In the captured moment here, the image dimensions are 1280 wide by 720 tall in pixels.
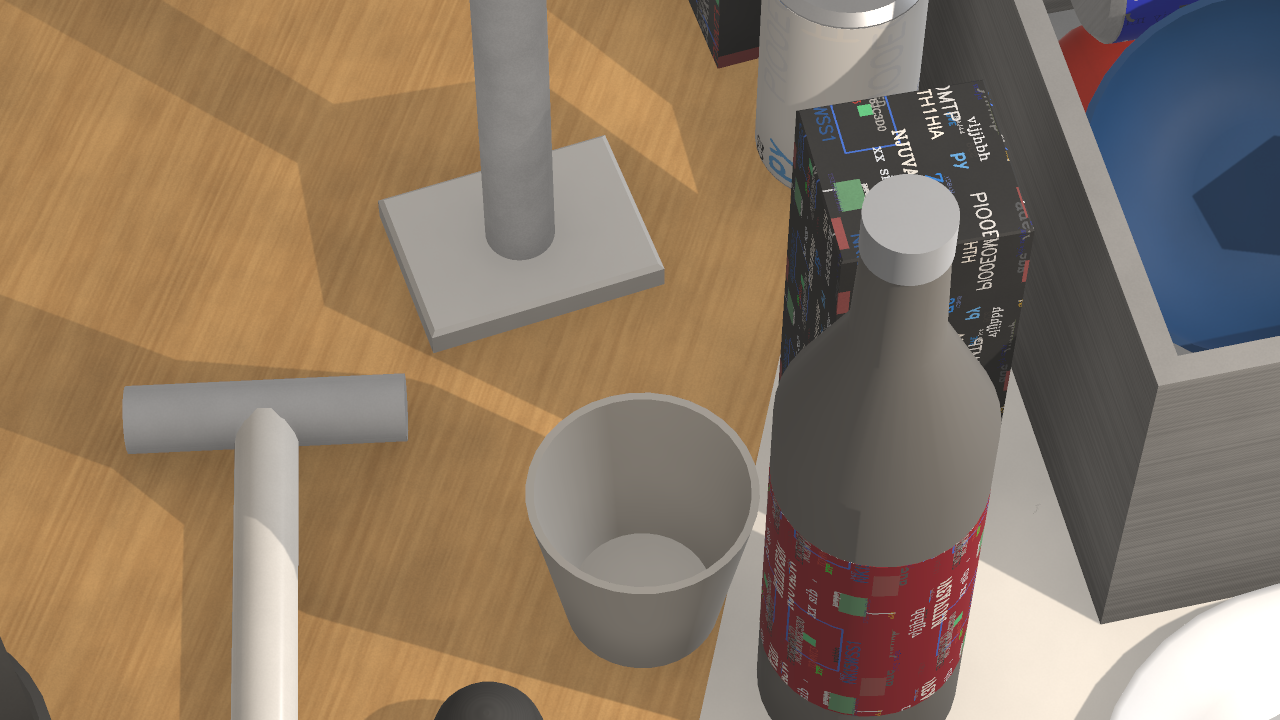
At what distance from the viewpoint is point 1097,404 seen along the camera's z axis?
1217 mm

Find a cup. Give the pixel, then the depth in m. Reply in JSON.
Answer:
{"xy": [642, 522], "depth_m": 1.289}

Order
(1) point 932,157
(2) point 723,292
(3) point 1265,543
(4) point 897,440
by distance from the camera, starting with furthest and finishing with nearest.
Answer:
(2) point 723,292, (3) point 1265,543, (1) point 932,157, (4) point 897,440

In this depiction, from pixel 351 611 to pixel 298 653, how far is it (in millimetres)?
27

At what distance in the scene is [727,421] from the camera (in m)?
1.327

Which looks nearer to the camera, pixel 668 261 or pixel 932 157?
pixel 932 157

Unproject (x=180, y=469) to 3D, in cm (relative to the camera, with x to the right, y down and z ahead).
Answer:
(-18.2, 4.3, 131.4)

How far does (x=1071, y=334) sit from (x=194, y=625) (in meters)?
0.352

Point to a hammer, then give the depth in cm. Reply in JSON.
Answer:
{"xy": [265, 495], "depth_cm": 127.8}

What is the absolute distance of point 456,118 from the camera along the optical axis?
4.623ft

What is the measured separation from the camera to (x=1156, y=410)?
1.147 metres

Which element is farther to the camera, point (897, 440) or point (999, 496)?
point (999, 496)

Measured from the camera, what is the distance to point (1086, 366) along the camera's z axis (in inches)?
48.13

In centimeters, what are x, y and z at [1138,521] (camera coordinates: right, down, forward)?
(18.2, 5.9, 121.2)

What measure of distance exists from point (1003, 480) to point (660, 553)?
0.140m

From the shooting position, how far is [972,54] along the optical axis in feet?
4.277

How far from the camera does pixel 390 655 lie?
1269mm

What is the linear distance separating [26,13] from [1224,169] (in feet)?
1.705

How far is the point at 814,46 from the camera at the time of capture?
1299 mm
